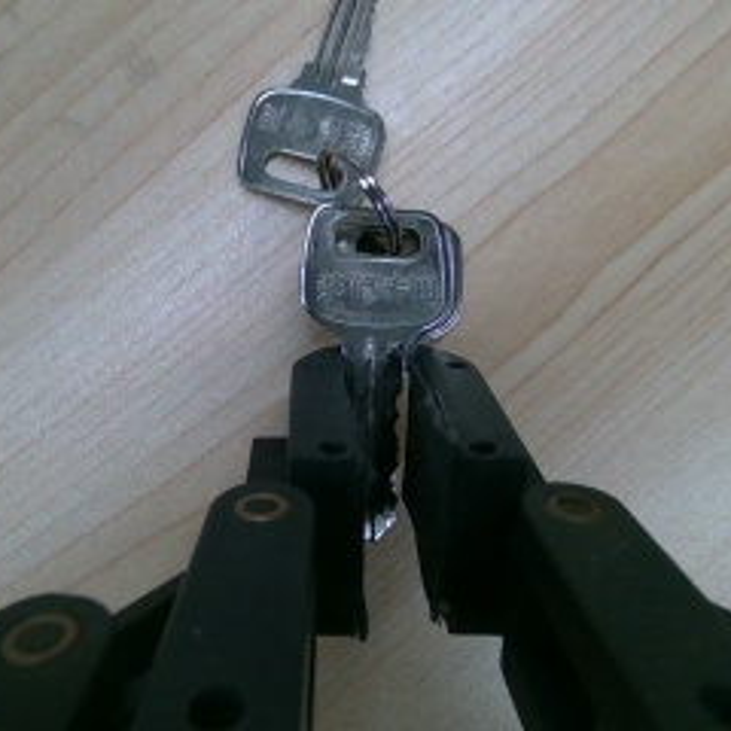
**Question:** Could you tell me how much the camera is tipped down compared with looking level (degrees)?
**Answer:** 83

